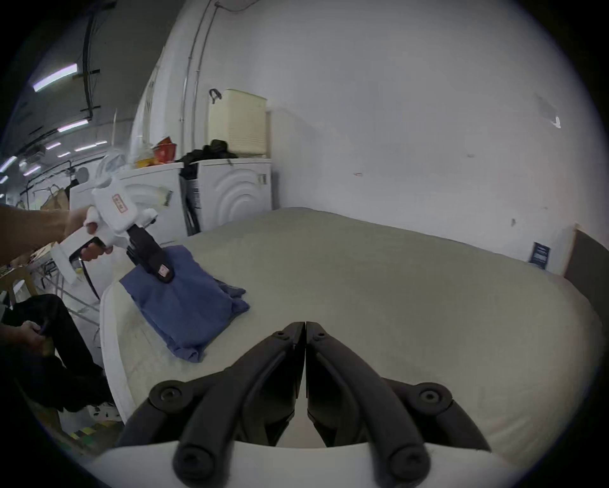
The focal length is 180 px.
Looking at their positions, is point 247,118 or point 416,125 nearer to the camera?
point 416,125

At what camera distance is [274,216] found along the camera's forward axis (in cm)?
99.8

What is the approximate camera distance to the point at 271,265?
47.9 centimetres

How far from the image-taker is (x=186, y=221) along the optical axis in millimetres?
769

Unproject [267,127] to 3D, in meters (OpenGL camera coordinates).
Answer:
(-0.297, 0.933, -1.226)

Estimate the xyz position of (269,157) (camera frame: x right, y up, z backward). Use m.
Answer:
(-0.277, 0.689, -1.303)

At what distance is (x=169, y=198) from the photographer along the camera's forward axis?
25.93 inches

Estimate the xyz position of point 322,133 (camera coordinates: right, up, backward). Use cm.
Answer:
(11.7, 71.3, -102.0)

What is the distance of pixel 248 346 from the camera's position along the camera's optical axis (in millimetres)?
242

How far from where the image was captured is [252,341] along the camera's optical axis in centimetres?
25.2

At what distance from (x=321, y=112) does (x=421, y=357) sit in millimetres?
1285

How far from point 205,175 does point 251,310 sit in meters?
0.774

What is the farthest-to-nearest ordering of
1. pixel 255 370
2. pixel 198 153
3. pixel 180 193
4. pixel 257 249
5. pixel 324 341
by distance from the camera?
pixel 198 153 → pixel 180 193 → pixel 257 249 → pixel 324 341 → pixel 255 370

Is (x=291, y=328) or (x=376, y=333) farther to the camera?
(x=376, y=333)

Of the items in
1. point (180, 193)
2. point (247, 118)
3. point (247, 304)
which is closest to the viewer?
point (247, 304)

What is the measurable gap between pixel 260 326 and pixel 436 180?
102.0 cm

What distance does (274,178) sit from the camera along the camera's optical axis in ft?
4.416

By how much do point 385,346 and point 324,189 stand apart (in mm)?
1049

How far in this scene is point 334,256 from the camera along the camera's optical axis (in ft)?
1.787

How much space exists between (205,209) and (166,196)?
0.221 meters

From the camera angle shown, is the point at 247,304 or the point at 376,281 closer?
the point at 247,304

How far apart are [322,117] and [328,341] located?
125.7cm

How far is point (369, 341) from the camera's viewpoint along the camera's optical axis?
251 mm
